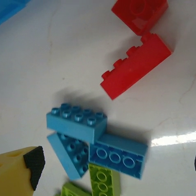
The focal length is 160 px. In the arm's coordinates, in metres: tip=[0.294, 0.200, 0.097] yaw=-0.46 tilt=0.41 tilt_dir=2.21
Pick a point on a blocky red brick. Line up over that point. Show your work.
Blocky red brick: pixel (138, 14)
Spot straight below the gripper: (148, 109)
Error right in the picture: about -0.007 m
Error up in the picture: about 0.086 m
Picture right, in the arm's axes = (cos(yaw), sin(yaw)) = (cos(-0.46), sin(-0.46)) = (0.896, -0.444)
Picture up, in the arm's axes = (-sin(yaw), cos(yaw)) = (0.444, 0.896)
Move = error right * picture right + error up * picture up = -0.007 * (0.896, -0.444) + 0.086 * (0.444, 0.896) = (0.032, 0.080) m
Goal = tip + move = (0.294, 0.200) + (0.032, 0.080) = (0.326, 0.280) m
Distance to move = sqrt(0.032^2 + 0.080^2) = 0.086 m
Lined up already (within 0.02 m)? 0.086 >= 0.02, so no
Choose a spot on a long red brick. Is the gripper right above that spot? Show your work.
Long red brick: pixel (135, 71)
Spot straight below the gripper: (148, 109)
Error right in the picture: about -0.007 m
Error up in the picture: about 0.043 m
Picture right, in the arm's axes = (cos(yaw), sin(yaw)) = (cos(-0.46), sin(-0.46)) = (0.896, -0.444)
Picture up, in the arm's axes = (-sin(yaw), cos(yaw)) = (0.444, 0.896)
Move = error right * picture right + error up * picture up = -0.007 * (0.896, -0.444) + 0.043 * (0.444, 0.896) = (0.013, 0.042) m
Goal = tip + move = (0.294, 0.200) + (0.013, 0.042) = (0.307, 0.242) m
Distance to move = sqrt(0.013^2 + 0.042^2) = 0.044 m
Lined up (within 0.02 m)? 0.044 >= 0.02, so no
